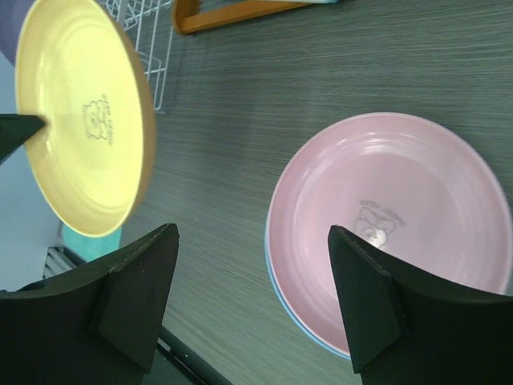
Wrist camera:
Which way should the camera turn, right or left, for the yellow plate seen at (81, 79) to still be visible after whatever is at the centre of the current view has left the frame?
left
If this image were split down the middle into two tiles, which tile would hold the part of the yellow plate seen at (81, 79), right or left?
left
